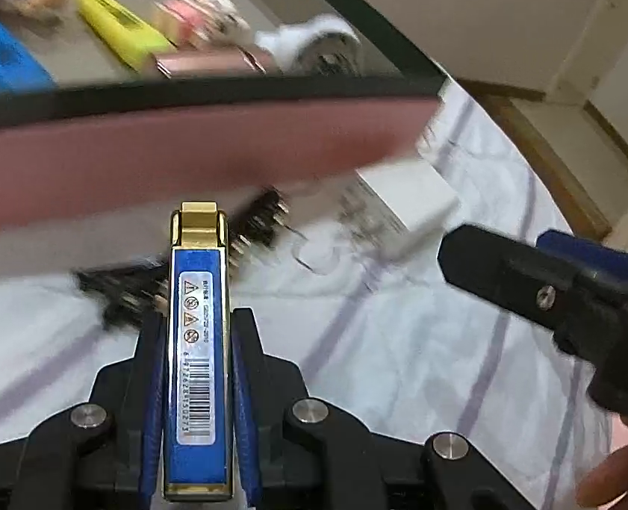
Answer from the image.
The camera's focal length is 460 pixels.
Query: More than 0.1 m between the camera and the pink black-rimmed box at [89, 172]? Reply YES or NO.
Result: YES
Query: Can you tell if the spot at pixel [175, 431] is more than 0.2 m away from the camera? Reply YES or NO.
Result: NO
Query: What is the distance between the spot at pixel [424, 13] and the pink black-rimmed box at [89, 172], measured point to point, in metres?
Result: 1.856 m
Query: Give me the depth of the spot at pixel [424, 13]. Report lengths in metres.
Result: 1.652 m
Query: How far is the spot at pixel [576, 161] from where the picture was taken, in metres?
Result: 2.464 m
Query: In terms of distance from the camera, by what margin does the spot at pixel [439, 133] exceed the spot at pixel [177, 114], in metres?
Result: 0.157 m
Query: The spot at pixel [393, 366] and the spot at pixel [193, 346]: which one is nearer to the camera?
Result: The spot at pixel [193, 346]
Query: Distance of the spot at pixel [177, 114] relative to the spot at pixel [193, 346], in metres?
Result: 0.078 m
